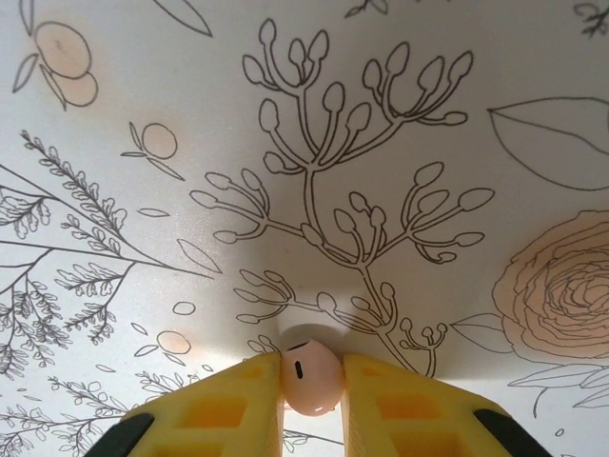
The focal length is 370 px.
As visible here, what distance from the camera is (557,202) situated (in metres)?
0.064

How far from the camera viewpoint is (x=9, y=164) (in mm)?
75

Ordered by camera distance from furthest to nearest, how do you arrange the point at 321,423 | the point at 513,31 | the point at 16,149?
the point at 321,423, the point at 16,149, the point at 513,31

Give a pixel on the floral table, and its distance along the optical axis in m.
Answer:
(429, 94), 0.058 m

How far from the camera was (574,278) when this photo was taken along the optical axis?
7.2cm

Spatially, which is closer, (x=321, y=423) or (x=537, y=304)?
(x=537, y=304)

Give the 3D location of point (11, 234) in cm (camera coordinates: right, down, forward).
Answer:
(-6.8, 0.1, 8.5)

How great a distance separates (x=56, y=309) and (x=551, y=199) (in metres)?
0.116

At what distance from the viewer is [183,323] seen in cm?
9.2

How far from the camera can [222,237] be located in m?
0.077

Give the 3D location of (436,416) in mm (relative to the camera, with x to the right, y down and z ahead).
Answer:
(23, 33, 64)

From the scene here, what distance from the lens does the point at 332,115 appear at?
0.202 ft

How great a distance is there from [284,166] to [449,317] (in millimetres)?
48

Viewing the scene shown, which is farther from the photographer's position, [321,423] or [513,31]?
[321,423]

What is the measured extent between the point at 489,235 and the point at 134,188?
6.9 centimetres

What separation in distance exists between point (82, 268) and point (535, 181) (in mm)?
97

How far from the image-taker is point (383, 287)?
79 mm

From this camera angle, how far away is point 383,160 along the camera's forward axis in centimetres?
6.4
